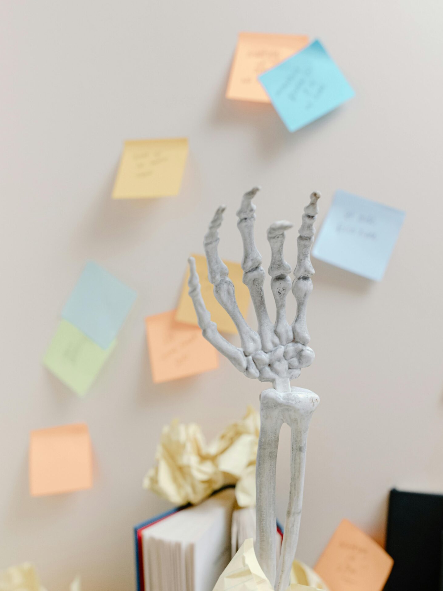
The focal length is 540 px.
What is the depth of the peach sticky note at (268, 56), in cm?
76.1
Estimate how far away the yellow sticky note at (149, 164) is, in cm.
79.3
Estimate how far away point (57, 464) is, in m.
0.844
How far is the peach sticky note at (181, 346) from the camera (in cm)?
79.9
